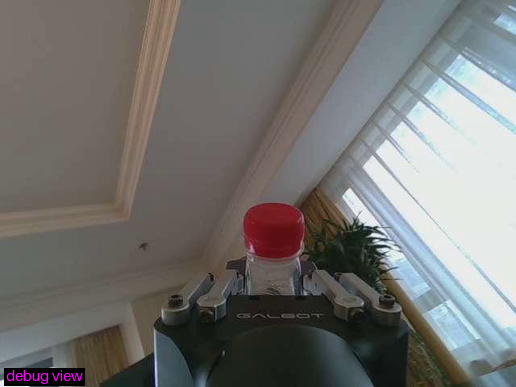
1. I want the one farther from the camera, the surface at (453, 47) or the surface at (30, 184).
The surface at (453, 47)
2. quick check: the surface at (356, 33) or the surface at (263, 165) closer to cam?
The surface at (356, 33)
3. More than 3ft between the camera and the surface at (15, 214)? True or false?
True
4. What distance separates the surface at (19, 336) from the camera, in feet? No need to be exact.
8ft
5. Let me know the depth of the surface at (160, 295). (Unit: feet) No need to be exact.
10ft
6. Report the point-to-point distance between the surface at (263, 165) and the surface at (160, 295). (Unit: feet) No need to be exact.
6ft
